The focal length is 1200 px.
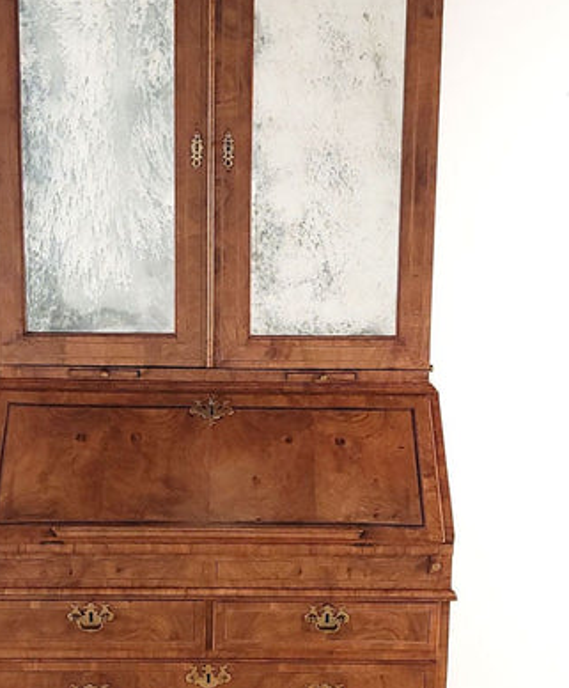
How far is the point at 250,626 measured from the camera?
2.44 meters

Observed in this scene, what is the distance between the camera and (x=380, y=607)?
2451mm

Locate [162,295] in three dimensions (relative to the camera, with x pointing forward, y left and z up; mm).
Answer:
(2494, 255, 102)

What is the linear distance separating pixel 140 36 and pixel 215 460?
87 cm

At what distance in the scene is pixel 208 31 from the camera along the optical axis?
94.1 inches

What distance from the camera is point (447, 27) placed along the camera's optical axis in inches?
115

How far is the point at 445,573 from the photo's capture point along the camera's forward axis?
2440 mm

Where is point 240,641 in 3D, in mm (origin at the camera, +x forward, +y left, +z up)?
(2446, 90, -599)

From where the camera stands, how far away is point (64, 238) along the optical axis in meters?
2.47

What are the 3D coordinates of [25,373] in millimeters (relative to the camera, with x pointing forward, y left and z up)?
(2517, 546, -62)

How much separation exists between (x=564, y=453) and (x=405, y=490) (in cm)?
82

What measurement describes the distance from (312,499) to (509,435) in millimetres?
859

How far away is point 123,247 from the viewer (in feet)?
8.12

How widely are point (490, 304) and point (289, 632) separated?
3.44 ft

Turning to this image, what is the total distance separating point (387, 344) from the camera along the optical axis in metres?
2.54

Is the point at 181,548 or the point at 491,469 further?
the point at 491,469

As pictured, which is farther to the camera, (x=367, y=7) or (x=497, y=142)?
(x=497, y=142)

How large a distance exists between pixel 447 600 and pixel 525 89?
1.28 m

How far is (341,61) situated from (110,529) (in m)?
1.05

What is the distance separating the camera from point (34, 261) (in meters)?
2.47

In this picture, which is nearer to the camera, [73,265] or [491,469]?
[73,265]
